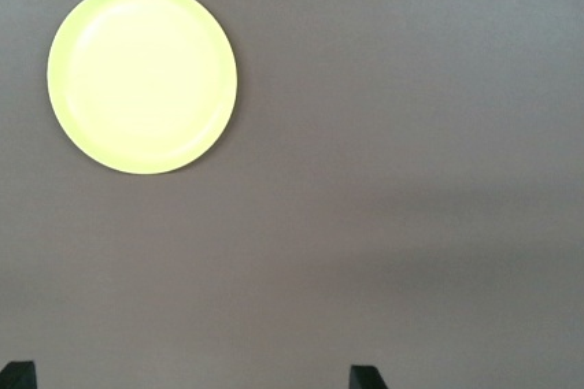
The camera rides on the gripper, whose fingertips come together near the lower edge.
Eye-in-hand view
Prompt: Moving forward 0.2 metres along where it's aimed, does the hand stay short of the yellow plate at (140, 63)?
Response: yep

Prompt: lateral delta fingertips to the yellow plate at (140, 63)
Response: The side-to-side move that centers the gripper on the yellow plate at (140, 63) is 79 millimetres left.

